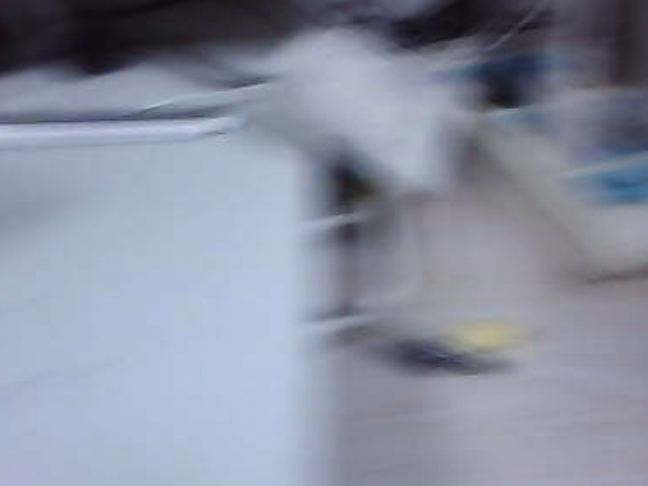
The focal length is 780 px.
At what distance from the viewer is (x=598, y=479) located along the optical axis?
28.3 centimetres

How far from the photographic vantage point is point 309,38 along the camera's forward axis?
0.471m

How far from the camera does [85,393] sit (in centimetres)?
25.2

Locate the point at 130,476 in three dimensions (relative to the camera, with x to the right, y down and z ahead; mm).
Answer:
(-55, 66, 221)

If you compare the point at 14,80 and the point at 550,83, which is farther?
the point at 14,80

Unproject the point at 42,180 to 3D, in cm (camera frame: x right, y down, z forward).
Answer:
(-13.8, -3.1, 38.5)

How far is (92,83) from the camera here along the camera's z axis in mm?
491

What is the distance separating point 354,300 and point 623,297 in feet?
0.416

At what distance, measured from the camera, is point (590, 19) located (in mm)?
573

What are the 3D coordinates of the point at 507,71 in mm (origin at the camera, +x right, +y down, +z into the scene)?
(113, -105, 487)

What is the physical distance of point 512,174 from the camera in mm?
444

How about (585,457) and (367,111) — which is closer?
(585,457)

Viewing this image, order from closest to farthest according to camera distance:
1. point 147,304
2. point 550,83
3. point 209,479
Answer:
1. point 209,479
2. point 147,304
3. point 550,83

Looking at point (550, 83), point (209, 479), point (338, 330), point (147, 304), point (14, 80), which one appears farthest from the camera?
point (14, 80)

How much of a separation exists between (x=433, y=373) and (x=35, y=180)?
21.3 centimetres

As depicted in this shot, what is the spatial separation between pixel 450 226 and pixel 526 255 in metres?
0.047

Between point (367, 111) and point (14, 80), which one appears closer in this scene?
point (367, 111)

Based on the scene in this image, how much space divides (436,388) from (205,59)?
29.1cm

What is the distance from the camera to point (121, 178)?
0.380m

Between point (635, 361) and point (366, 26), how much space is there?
33.6 centimetres

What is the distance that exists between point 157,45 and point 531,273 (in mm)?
296

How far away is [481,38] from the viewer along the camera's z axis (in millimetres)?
568

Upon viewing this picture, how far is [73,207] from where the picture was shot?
1.178ft
